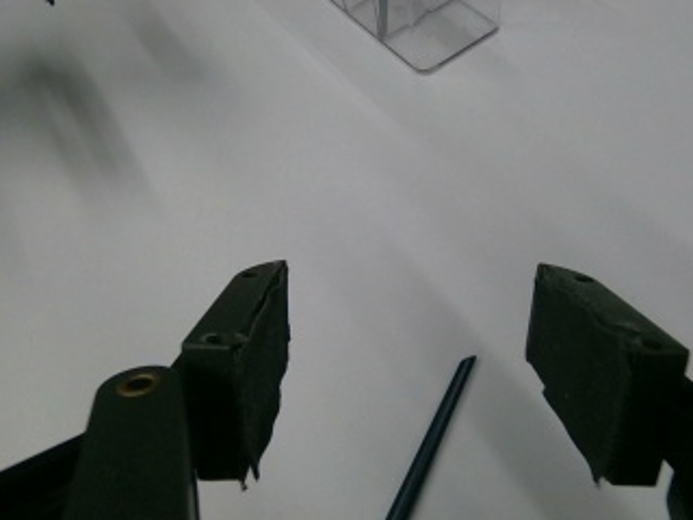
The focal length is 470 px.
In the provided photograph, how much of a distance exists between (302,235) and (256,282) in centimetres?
14.8

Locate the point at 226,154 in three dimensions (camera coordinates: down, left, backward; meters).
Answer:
(-0.062, 0.070, -0.278)

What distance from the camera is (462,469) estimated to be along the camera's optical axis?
0.172 metres

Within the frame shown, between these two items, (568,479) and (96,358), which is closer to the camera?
(568,479)

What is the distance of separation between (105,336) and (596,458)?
0.752 feet

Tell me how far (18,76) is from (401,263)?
343 mm

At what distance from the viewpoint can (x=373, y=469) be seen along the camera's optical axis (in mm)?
179

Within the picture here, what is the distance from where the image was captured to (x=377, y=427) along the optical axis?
186mm

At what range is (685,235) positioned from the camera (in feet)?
0.631

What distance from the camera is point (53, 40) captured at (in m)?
0.378

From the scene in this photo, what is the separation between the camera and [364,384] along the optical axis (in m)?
0.195

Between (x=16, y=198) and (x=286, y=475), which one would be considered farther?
(x=16, y=198)

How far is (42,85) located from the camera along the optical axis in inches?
13.90

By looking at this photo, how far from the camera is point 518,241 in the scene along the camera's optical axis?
0.685ft

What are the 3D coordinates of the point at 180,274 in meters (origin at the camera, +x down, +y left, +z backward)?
(0.007, 0.085, -0.245)

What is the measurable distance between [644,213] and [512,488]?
0.425ft

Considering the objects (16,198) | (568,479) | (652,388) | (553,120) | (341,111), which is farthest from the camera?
(16,198)

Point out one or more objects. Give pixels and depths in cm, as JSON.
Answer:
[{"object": "loose brush", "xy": [434, 440], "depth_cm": 17.8}]
